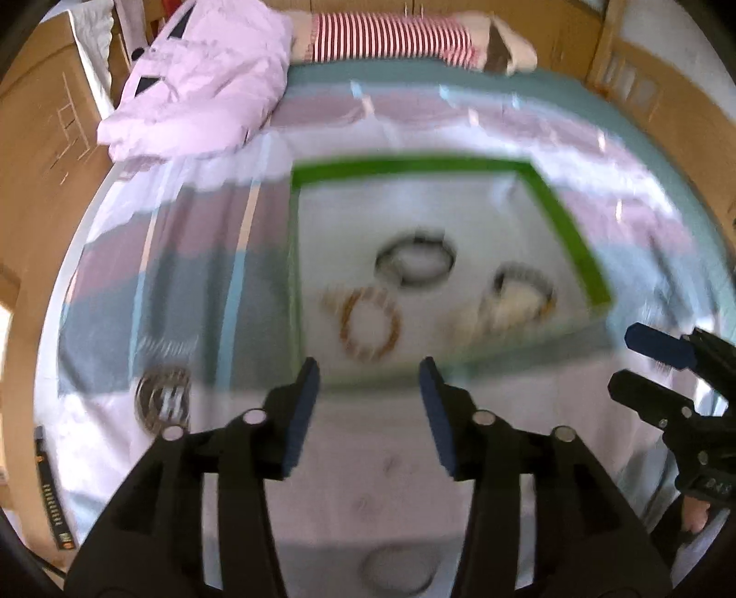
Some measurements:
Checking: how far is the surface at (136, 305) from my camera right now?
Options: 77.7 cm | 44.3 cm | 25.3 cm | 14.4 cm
25.3 cm
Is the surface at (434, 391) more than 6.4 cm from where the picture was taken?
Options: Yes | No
Yes
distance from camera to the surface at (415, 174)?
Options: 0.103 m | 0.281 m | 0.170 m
0.281 m
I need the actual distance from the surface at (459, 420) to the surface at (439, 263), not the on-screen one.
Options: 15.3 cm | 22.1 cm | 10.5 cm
22.1 cm
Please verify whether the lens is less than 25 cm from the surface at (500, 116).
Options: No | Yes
No
